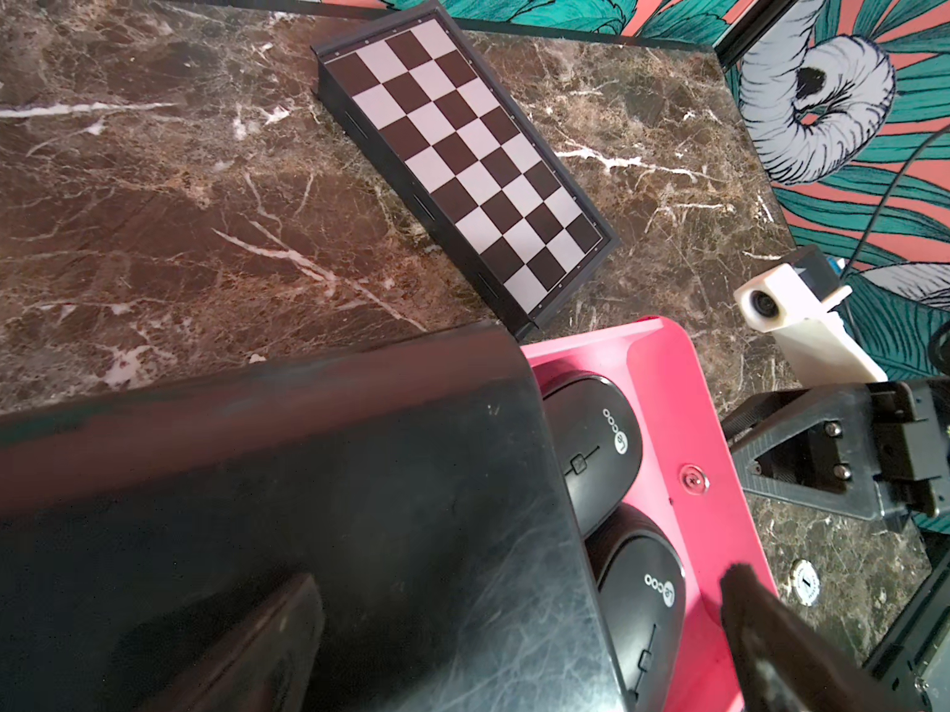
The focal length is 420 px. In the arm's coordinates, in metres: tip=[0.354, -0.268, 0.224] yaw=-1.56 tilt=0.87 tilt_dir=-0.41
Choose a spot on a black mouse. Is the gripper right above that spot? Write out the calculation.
Black mouse: pixel (596, 430)
Where the gripper would land: (483, 577)
Offset right in the image ≈ 0.067 m
Offset up in the image ≈ 0.046 m
Image right, in the arm's axes = (cos(yaw), sin(yaw)) = (cos(-1.56), sin(-1.56)) = (0.011, -1.000)
Image up, in the arm's axes = (-sin(yaw), cos(yaw)) = (1.000, 0.011)
Move = offset right × image right + offset up × image up = 0.067 × (0.011, -1.000) + 0.046 × (1.000, 0.011) = (0.047, -0.066) m
Target = tip + move = (0.354, -0.268) + (0.047, -0.066) = (0.401, -0.334) m
Length of the move = √(0.047² + (-0.066)²) = 0.081 m
Lined up (within 0.02 m)? 0.081 ≥ 0.02, so no
